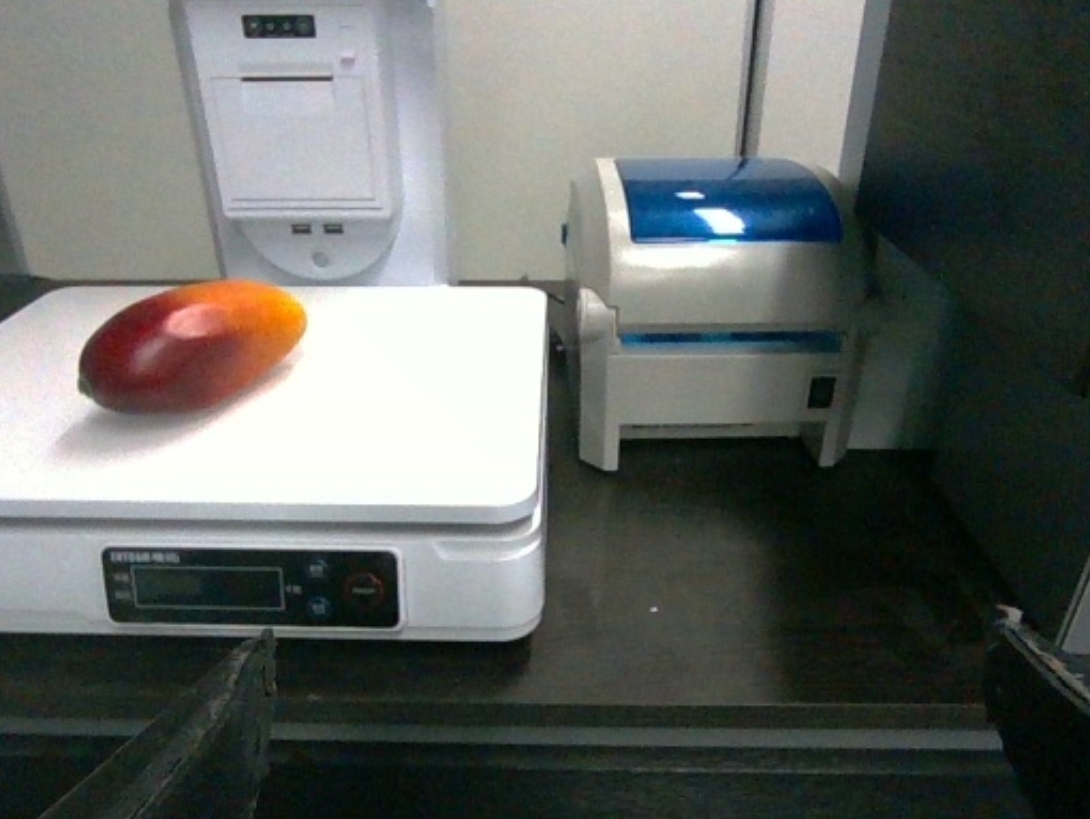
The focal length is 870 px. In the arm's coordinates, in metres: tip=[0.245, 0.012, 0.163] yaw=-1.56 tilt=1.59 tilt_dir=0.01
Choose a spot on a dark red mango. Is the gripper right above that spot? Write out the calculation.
Dark red mango: pixel (191, 347)
Spot straight below the gripper: below the image
Offset right in the image ≈ -0.178 m
Offset up in the image ≈ 0.304 m
Image right, in the arm's axes = (cos(yaw), sin(yaw)) = (cos(-1.56), sin(-1.56)) = (0.011, -1.000)
Image up, in the arm's axes = (-sin(yaw), cos(yaw)) = (1.000, 0.011)
Move = offset right * image right + offset up * image up = -0.178 * (0.011, -1.000) + 0.304 * (1.000, 0.011) = (0.302, 0.181) m
Goal = tip + move = (0.245, 0.012) + (0.302, 0.181) = (0.547, 0.193) m
Length of the move = sqrt(0.302^2 + 0.181^2) = 0.352 m
Lined up (within 0.02 m)? 0.352 >= 0.02, so no
